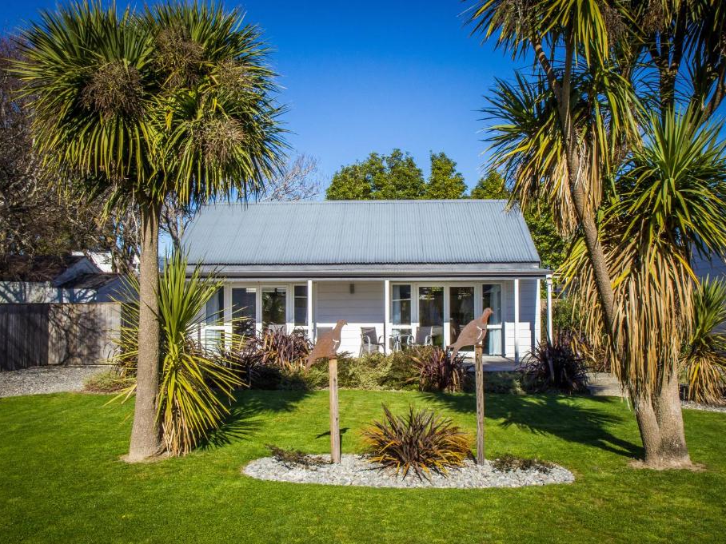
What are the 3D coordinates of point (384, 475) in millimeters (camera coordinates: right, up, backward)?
(250, -2318, -6451)

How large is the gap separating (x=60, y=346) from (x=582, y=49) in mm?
17153

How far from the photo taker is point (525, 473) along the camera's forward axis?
256 inches

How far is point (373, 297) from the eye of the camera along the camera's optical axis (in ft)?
54.3

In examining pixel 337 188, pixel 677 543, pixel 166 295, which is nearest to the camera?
pixel 677 543

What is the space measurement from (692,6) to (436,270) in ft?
28.0

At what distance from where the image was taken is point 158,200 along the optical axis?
7.39 metres

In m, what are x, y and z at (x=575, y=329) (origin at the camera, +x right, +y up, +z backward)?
(6.22, -1.69, -16.57)

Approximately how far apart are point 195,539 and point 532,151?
555 cm

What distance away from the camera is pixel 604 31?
5.75 m

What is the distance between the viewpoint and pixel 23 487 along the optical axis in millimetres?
6258

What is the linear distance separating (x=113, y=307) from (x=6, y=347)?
3358mm

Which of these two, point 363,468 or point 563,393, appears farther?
point 563,393

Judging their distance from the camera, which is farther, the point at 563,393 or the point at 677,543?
the point at 563,393

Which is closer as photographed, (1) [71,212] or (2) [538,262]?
(2) [538,262]

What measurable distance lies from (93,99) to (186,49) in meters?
1.33

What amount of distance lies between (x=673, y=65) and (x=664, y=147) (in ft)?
8.17

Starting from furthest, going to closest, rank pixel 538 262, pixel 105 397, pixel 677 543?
pixel 538 262 → pixel 105 397 → pixel 677 543

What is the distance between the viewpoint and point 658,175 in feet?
21.6

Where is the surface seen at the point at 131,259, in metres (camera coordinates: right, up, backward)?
(-11.62, 0.64, -28.62)

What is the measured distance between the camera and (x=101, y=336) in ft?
60.0

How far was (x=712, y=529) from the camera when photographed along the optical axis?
4947 millimetres

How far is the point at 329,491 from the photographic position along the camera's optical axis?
6.00 metres
